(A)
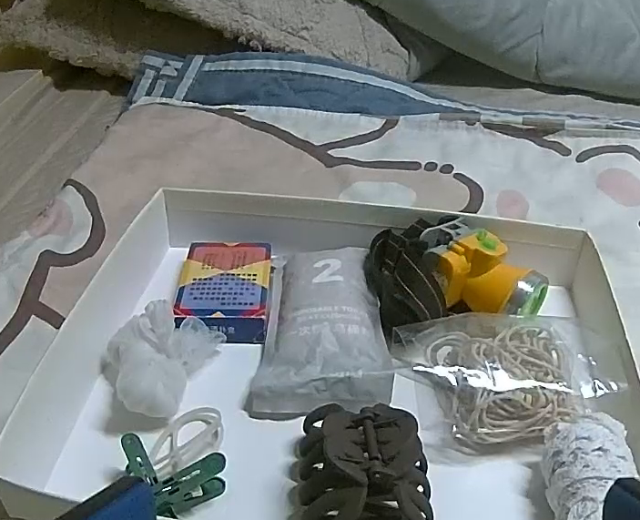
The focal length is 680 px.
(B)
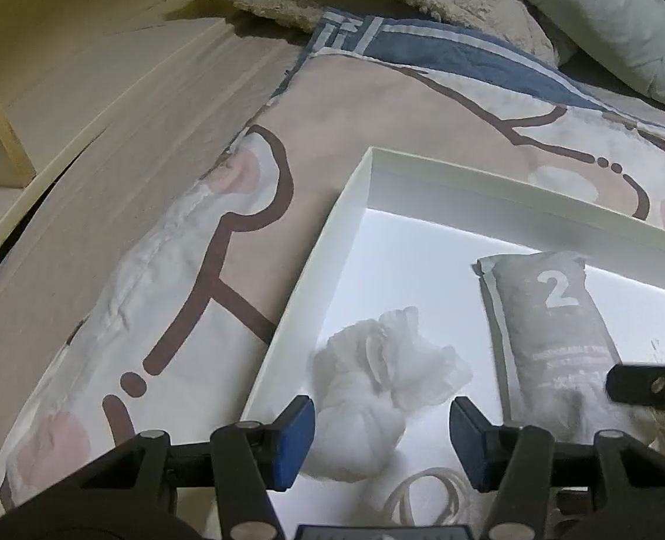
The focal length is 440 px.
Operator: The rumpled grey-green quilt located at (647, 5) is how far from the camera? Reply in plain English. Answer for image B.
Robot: Judging by eye, the rumpled grey-green quilt located at (647, 5) is 416 millimetres from the camera.
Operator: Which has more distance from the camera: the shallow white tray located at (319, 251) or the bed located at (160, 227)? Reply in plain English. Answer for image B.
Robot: Between the bed located at (160, 227) and the shallow white tray located at (319, 251), the object deeper in the scene is the bed.
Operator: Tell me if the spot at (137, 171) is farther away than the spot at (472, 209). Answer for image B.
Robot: yes
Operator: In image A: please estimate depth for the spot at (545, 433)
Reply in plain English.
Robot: The camera is separated from the spot at (545, 433) by 331 millimetres.
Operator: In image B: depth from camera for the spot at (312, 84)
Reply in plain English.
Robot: The range from the camera to the spot at (312, 84) is 367 millimetres.
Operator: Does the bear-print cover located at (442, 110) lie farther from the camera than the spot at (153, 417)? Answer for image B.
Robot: yes
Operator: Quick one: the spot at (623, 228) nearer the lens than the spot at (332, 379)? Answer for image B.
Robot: no
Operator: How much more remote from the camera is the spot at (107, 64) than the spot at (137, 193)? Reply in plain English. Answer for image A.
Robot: The extra depth of the spot at (107, 64) over the spot at (137, 193) is 195 millimetres.
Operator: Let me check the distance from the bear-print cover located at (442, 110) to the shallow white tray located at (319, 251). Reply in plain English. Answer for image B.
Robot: distance from the bear-print cover located at (442, 110) to the shallow white tray located at (319, 251) is roughly 237 millimetres
